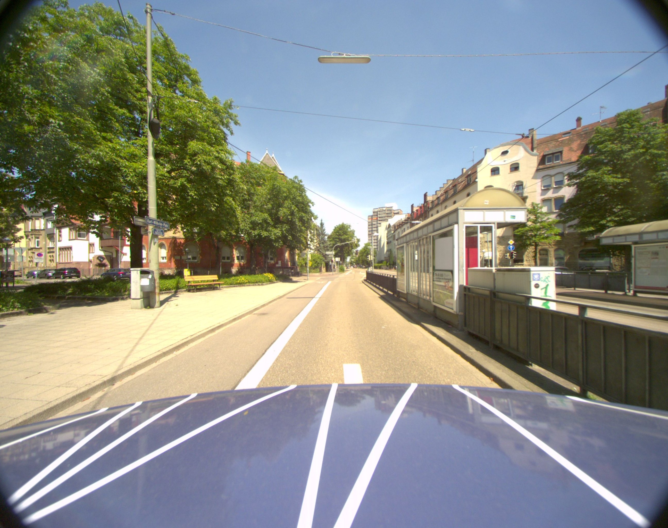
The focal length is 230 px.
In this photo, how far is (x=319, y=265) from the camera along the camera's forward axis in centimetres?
4647

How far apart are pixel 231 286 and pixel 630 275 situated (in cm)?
1971

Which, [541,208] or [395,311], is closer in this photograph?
[395,311]

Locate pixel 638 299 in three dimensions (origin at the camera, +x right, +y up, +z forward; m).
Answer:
(12.18, -1.31, 9.42)

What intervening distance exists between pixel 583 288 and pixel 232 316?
641 inches

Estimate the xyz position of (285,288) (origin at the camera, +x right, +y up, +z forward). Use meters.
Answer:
(-3.53, -1.55, 16.70)

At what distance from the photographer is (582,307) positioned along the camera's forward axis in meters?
8.69

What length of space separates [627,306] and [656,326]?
3.11 m

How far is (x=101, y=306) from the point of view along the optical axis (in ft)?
28.4

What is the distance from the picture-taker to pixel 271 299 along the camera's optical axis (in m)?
11.4

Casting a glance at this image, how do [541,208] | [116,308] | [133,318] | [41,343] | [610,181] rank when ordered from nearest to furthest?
1. [41,343]
2. [133,318]
3. [116,308]
4. [610,181]
5. [541,208]

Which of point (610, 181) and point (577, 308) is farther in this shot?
point (610, 181)

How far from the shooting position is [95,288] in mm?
10557

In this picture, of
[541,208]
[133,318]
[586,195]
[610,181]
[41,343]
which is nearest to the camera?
[41,343]

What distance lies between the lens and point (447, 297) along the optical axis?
5161 millimetres

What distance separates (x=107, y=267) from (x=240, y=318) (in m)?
50.5

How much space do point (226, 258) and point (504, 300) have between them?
36200mm

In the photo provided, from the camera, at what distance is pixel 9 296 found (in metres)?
7.32

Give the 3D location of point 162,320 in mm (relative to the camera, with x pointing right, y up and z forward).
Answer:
(-5057, -1572, 6878)

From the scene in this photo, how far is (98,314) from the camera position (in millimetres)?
7367

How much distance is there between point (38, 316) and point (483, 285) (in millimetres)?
11399

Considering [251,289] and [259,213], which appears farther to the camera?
[259,213]

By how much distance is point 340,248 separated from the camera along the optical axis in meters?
62.8
